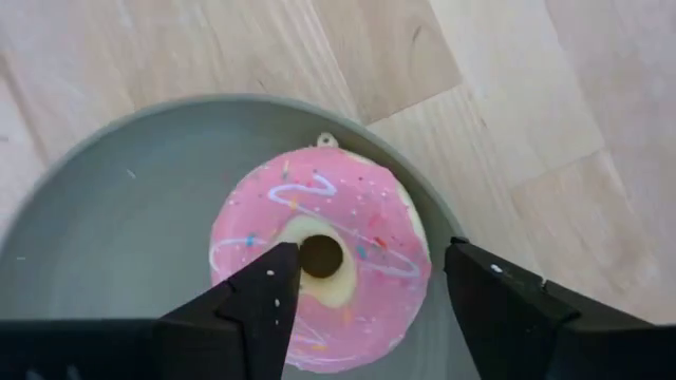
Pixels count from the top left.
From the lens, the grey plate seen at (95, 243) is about 158 millimetres away.
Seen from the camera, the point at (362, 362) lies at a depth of 122 millimetres.
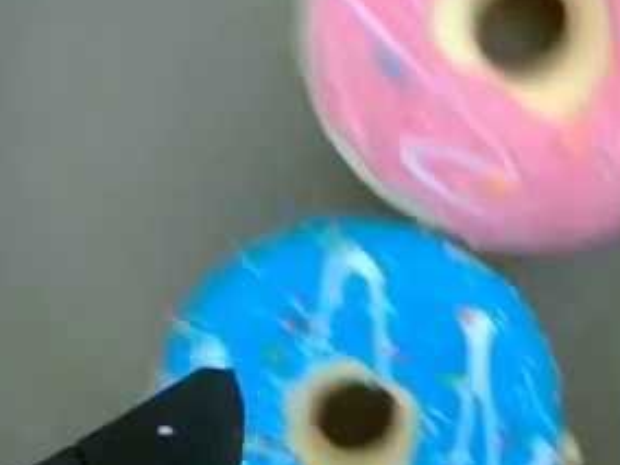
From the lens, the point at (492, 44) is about 138 millimetres away.
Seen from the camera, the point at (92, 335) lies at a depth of 172 millimetres.
